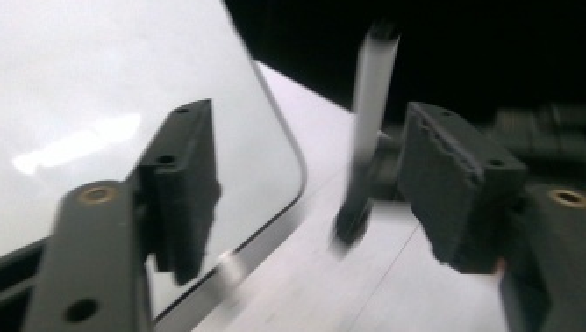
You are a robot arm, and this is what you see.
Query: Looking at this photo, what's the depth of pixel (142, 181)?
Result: The z-distance from the camera to pixel (142, 181) is 3.1 inches.
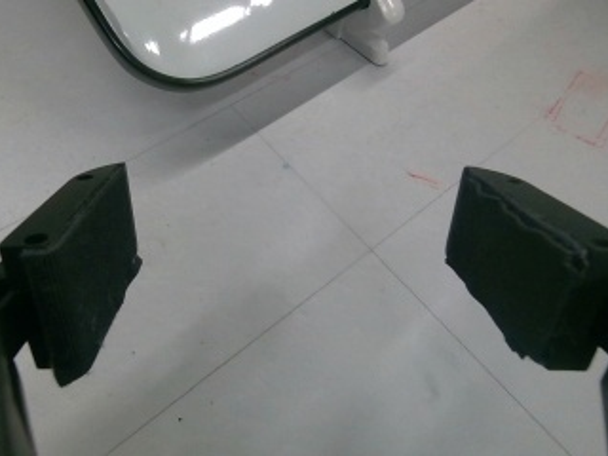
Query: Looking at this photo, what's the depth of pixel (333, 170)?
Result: The z-distance from the camera to pixel (333, 170) is 7.0 inches.
